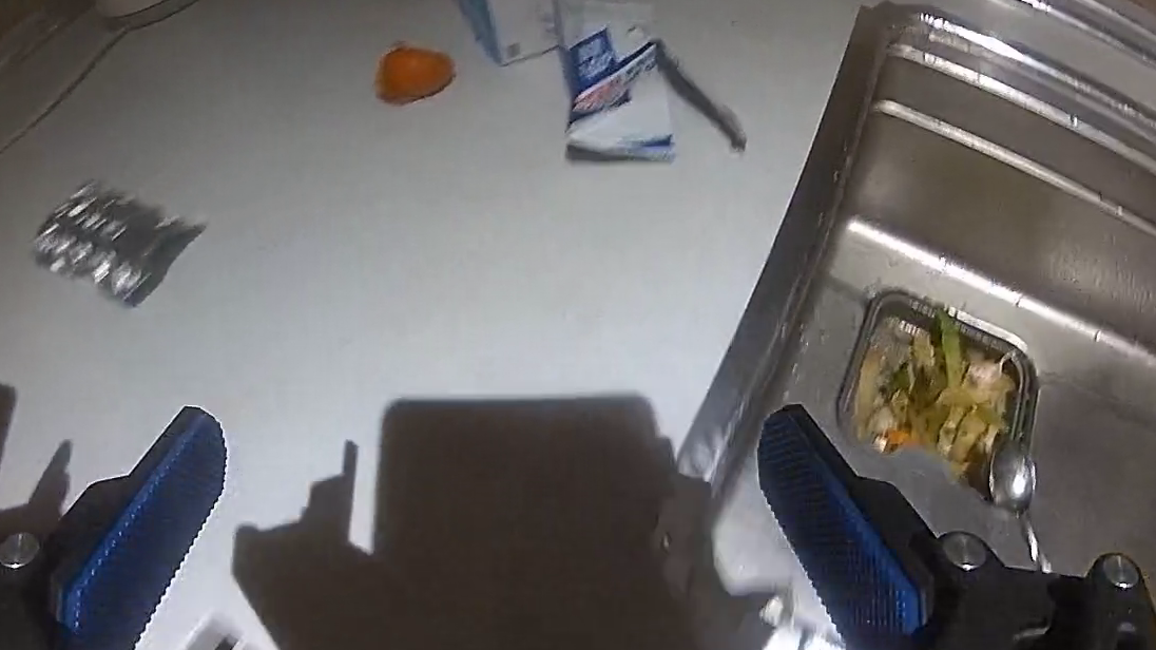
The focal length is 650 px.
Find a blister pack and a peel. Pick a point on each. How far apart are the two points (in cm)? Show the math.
Blister pack: pixel (115, 239), depth ≈ 29.7 cm
Peel: pixel (413, 72), depth ≈ 34.3 cm
Gap in the image plane ≈ 17.7 cm
Depth gap = 34.3 - 29.7 = 4.6 cm
Total distance = √(gap in the image plane² + depth gap²) = √(17.7² + 4.6²) = 18.3 cm
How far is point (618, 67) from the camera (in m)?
0.325
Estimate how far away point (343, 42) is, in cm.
41.1
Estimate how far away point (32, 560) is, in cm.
6.1
